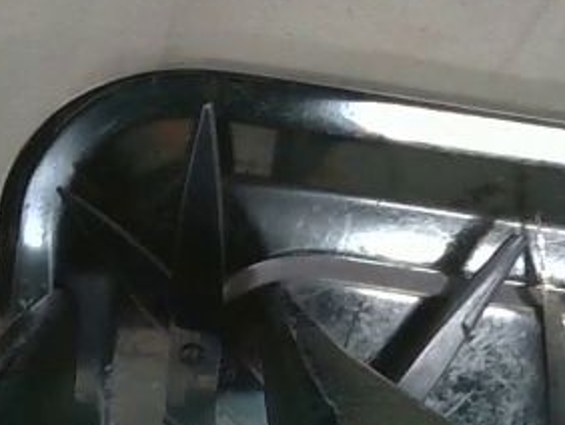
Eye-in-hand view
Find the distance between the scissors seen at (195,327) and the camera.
Roughly 153mm.
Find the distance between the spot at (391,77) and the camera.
Roughly 140mm.
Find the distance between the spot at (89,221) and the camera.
Roughly 144mm.
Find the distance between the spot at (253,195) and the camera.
Roughly 145mm.
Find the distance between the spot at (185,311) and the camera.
Roughly 152mm.
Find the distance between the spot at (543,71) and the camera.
Roughly 141mm.
